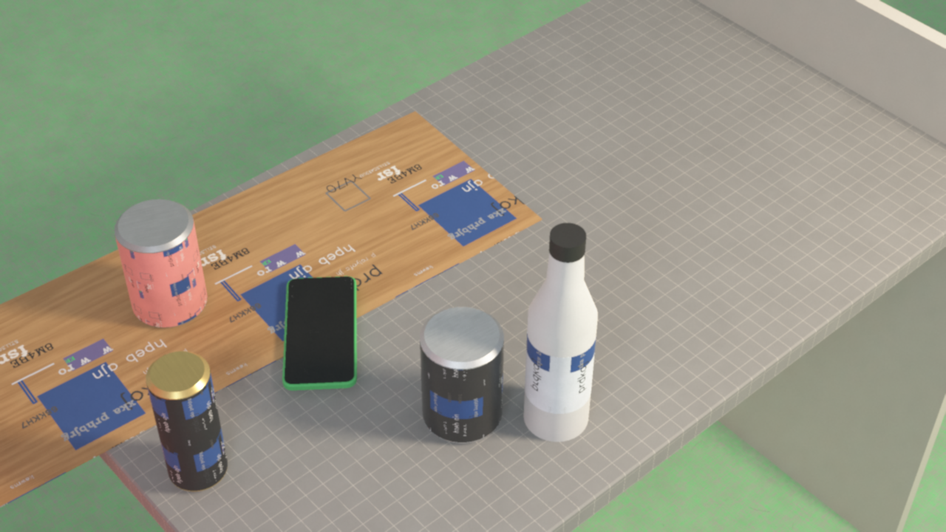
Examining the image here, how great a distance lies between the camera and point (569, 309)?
1.202m

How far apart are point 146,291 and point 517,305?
362mm

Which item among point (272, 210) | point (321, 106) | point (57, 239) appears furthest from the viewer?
point (321, 106)

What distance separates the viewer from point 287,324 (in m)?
1.401

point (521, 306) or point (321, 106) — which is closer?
point (521, 306)

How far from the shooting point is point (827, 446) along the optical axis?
2.043 m

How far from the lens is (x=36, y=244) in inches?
98.49

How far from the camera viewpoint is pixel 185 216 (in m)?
1.361

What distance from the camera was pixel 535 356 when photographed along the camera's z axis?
1.245 metres

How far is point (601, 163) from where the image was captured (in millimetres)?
1589

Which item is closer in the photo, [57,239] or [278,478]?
[278,478]

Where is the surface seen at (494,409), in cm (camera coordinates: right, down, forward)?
(2.0, 12.9, 129.3)

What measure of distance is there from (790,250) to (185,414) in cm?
65.7

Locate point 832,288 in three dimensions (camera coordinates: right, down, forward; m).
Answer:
(0.363, 0.023, 1.451)

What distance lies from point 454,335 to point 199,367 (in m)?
0.221

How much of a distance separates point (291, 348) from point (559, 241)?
34.0 centimetres

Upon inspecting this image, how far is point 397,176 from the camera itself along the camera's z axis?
1.571m
